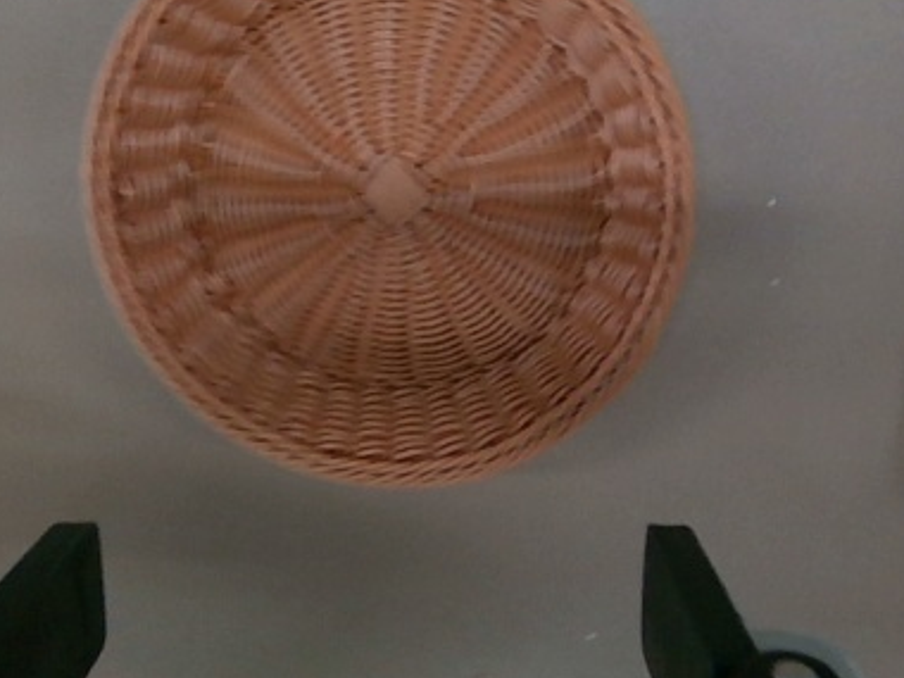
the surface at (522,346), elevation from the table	1 inch
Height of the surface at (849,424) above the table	0 inches
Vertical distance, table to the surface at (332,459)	2 inches
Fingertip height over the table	13 inches
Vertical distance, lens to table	19 inches
